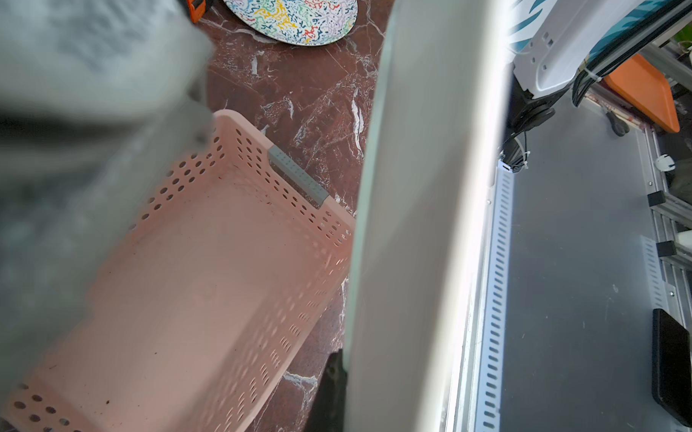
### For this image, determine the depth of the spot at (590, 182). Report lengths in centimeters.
55.3 cm

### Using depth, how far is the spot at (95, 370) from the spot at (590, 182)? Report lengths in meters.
0.861 m

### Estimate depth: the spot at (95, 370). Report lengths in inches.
9.8 in

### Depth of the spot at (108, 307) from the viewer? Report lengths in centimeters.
26.5 cm

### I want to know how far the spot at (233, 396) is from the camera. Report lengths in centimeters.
27.0 cm

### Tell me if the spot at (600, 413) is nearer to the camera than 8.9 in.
Nope

